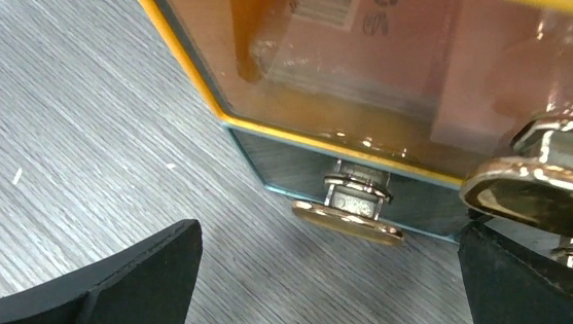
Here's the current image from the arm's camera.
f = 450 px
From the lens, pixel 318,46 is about seventy-eight millimetres away.
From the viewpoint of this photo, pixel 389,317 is one hundred seventy-five millimetres away.
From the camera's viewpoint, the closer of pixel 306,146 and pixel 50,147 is pixel 306,146.
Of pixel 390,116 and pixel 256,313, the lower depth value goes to pixel 390,116.
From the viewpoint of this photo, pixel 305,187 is one hundred sixty-eight millimetres away.
